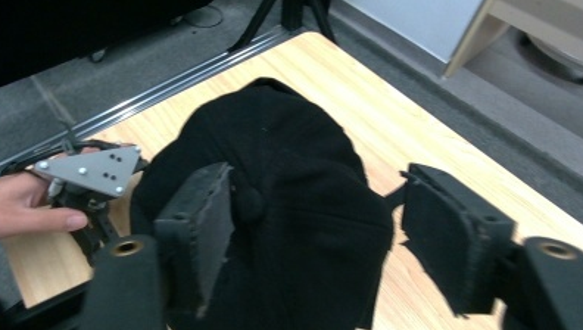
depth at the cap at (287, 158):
159 millimeters
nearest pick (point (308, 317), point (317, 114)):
point (308, 317)
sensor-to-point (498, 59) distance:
1583 millimeters
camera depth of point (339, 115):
522 millimeters
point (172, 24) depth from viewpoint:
1624 millimeters
